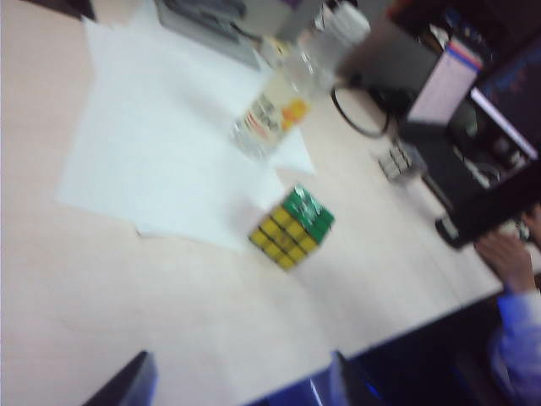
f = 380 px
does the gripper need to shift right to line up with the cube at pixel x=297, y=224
Yes
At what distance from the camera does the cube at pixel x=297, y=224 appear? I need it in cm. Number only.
36.9
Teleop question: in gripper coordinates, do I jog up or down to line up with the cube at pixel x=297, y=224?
down
